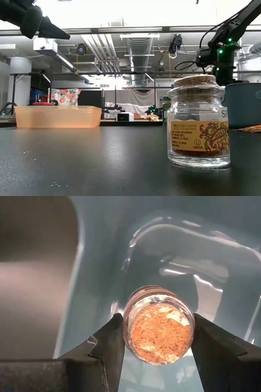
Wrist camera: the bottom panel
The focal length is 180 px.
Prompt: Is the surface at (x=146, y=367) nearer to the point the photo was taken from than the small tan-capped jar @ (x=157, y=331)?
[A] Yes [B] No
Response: B

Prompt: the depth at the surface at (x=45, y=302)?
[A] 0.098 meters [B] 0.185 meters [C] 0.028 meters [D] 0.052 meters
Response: B

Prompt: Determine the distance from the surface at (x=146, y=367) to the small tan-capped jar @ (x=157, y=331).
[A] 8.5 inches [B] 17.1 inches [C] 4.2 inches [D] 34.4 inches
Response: C

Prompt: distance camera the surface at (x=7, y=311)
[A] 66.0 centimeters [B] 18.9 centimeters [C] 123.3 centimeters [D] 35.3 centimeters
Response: B

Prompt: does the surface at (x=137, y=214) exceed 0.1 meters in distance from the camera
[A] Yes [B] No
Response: A

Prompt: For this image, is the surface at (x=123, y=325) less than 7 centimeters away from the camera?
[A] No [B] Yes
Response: A

